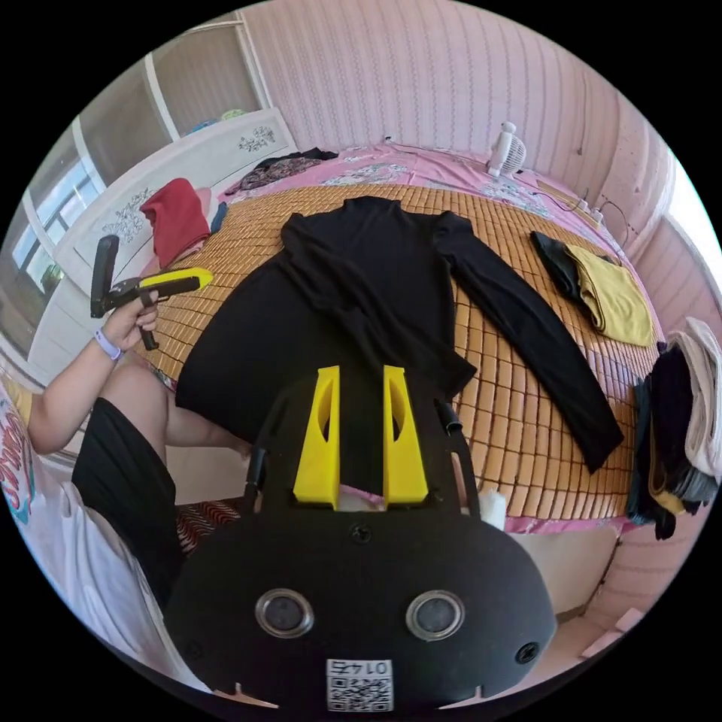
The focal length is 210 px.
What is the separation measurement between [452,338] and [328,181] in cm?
99.9

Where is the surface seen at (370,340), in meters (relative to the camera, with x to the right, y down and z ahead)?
(0.014, -0.041, 0.332)

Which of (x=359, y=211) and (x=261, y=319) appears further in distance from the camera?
(x=359, y=211)

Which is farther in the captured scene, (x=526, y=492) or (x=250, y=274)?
(x=250, y=274)

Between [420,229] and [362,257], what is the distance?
0.182 m

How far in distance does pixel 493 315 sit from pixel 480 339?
0.189 ft

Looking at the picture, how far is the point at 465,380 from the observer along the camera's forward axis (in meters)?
0.289

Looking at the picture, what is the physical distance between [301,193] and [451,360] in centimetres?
95.8

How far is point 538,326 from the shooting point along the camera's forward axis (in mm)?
309

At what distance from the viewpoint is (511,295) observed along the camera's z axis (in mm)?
339

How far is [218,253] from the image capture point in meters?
0.587

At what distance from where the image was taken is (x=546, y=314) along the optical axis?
1.037 feet

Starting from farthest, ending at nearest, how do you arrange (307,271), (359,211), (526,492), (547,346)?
1. (359,211)
2. (307,271)
3. (547,346)
4. (526,492)

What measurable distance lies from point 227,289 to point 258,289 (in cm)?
13.3

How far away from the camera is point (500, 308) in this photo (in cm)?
33.2

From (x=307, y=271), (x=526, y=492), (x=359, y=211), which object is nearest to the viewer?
(x=526, y=492)

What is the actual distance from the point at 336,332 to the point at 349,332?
24mm

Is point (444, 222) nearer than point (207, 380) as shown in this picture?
No

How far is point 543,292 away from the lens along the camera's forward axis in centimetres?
35.1

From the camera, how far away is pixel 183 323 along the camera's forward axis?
1.449 feet

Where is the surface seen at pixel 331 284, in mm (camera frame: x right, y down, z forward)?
(-60, -160, 395)

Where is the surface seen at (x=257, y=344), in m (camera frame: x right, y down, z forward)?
(-0.190, -0.039, 0.358)

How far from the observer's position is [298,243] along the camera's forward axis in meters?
0.478
